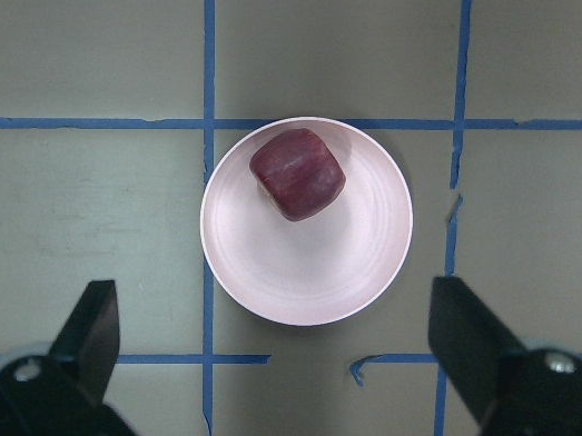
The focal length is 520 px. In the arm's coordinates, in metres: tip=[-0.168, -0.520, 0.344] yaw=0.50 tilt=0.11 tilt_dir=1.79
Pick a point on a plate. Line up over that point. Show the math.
Plate: pixel (308, 271)
Going straight down, the gripper lands at: (244, 174)
Gap right in the picture ~ 0.063 m
Gap up in the picture ~ -0.098 m
Picture right, in the arm's axes = (cos(yaw), sin(yaw)) = (cos(0.50), sin(0.50)) = (0.878, 0.479)
Picture up, in the arm's axes = (-sin(yaw), cos(yaw)) = (-0.479, 0.878)
Move = gap right * picture right + gap up * picture up = 0.063 * (0.878, 0.479) + (-0.098) * (-0.479, 0.878) = (0.102, -0.056) m
Goal = tip + move = (-0.168, -0.520) + (0.102, -0.056) = (-0.066, -0.576) m
Distance to move = sqrt(0.102**2 + (-0.056)**2) = 0.116 m
Lined up to begin with (within 0.02 m)? 0.116 >= 0.02, so no
